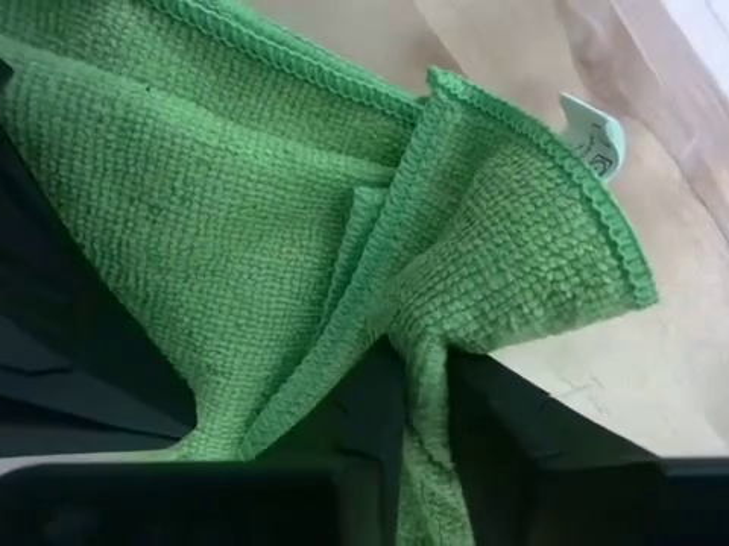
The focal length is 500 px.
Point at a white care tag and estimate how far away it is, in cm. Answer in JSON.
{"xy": [593, 135], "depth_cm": 12.5}
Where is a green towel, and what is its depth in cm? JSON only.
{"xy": [309, 213], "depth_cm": 11.0}
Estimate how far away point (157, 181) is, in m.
0.10
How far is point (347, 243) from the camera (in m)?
0.11
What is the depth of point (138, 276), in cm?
10.7
